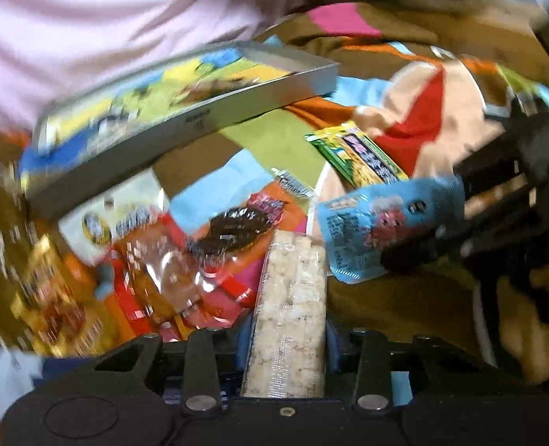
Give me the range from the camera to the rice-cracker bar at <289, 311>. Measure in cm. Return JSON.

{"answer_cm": 13.5}

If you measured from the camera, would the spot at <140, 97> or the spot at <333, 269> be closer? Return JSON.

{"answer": "spot at <333, 269>"}

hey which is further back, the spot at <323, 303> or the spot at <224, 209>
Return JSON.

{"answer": "spot at <224, 209>"}

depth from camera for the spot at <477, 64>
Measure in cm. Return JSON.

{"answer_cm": 26.8}

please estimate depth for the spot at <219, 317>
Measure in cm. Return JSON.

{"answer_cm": 15.8}

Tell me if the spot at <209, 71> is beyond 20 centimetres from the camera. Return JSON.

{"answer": true}

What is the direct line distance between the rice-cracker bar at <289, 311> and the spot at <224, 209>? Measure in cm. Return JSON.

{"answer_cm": 10.2}

